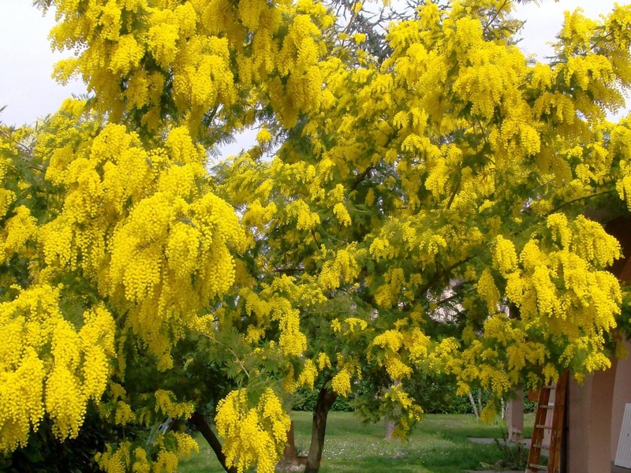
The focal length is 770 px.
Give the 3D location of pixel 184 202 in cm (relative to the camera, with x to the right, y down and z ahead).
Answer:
(-67, -17, 392)

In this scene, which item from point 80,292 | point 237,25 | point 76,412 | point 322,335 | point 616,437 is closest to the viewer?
point 76,412

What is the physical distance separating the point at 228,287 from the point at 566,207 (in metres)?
3.88

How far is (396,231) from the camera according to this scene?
6465 millimetres

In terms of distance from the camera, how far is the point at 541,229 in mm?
5508

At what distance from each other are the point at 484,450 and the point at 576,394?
5.76 meters

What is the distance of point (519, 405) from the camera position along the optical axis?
17312mm

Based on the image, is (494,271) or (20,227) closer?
(20,227)

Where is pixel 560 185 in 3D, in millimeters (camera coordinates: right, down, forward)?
(2110, -438, 6605)

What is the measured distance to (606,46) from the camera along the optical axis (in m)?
5.68

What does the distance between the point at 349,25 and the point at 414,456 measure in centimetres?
830

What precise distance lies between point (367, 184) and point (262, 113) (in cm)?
146

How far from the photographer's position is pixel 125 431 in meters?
7.66

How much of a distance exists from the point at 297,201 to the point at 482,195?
66.0 inches

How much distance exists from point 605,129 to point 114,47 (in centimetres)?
474

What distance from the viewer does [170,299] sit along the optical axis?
13.2ft

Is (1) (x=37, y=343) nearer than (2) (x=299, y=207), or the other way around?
(1) (x=37, y=343)

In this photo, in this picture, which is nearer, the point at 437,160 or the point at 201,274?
the point at 201,274

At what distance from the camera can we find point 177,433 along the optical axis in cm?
689

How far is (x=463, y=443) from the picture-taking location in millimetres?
16984

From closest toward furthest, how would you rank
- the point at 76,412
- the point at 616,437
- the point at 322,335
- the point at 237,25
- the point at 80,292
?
the point at 76,412
the point at 80,292
the point at 237,25
the point at 322,335
the point at 616,437

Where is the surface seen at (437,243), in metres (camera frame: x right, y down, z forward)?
(0.98, 0.06, 6.15)

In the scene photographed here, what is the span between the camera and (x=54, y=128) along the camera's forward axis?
18.0 feet
